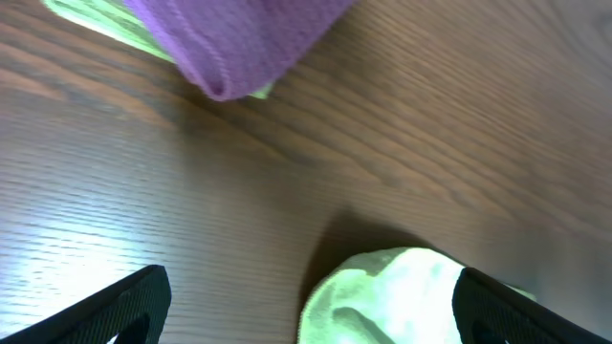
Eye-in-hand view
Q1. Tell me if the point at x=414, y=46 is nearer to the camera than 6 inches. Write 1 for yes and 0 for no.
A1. 0

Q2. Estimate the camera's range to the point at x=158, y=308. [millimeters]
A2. 90 millimeters.

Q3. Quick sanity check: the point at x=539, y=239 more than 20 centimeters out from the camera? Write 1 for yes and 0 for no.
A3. 1

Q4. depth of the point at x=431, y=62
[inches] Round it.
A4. 11 inches.

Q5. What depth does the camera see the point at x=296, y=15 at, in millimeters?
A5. 167 millimeters.

